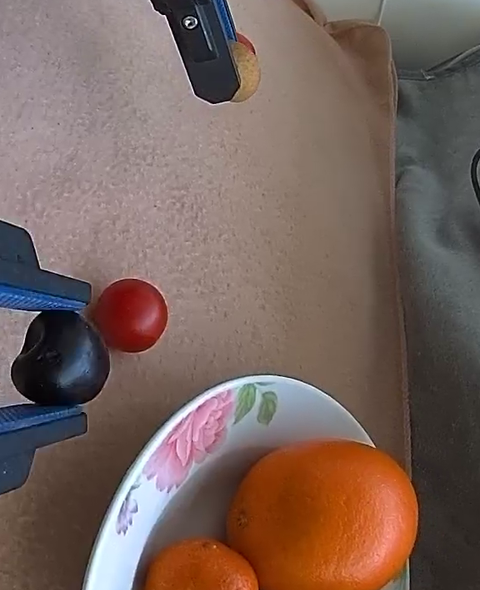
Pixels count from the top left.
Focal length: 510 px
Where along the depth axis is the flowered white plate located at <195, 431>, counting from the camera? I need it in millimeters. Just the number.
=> 160
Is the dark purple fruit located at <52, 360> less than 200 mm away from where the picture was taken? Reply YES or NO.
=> YES
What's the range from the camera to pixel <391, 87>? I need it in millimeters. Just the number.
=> 426
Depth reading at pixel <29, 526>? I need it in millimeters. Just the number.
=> 133
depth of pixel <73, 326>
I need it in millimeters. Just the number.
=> 114
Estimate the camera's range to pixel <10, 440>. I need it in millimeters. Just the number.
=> 85
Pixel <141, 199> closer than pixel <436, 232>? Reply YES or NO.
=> YES
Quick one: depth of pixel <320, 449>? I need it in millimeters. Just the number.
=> 172
